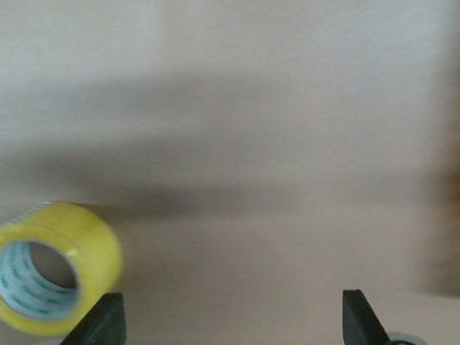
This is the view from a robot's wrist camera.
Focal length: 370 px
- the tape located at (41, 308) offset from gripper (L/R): Left by 18.2 centimetres.
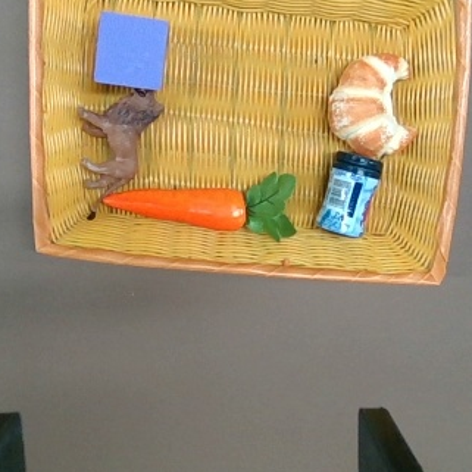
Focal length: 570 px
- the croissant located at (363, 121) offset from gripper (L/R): Right by 13.8 centimetres.
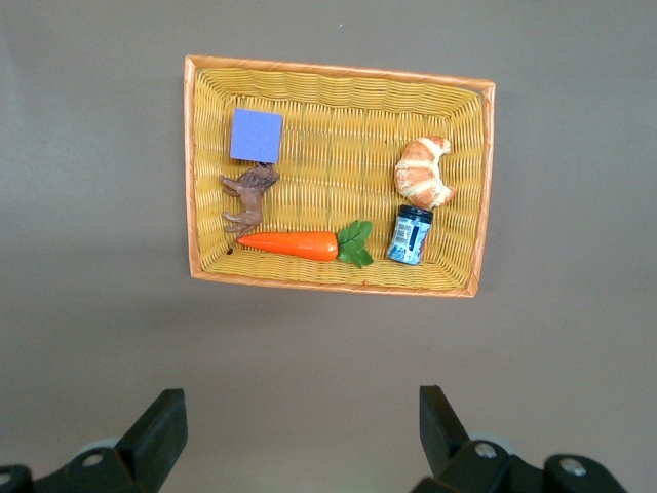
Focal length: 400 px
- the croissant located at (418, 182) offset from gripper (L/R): Right by 13.1 centimetres.
